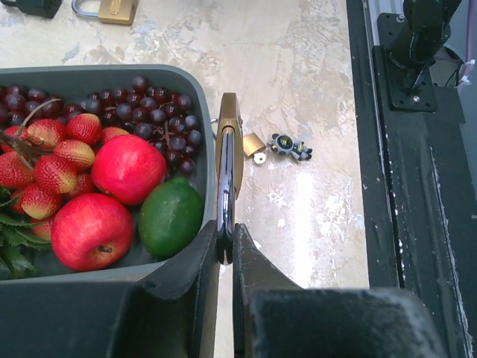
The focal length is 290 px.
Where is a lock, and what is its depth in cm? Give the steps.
Location: (120, 14)
Edges: (74, 12), (135, 12)
Size in the image = 135 - 74 = 61 px
True size ≈ 9.6 cm
Depth = focal length * true size / size in the image = 290 * 9.6 / 61 = 45.6 cm
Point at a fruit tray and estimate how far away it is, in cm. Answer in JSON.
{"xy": [71, 82], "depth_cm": 37.0}
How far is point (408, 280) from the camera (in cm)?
34.3
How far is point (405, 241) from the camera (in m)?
0.361
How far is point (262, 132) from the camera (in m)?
0.412
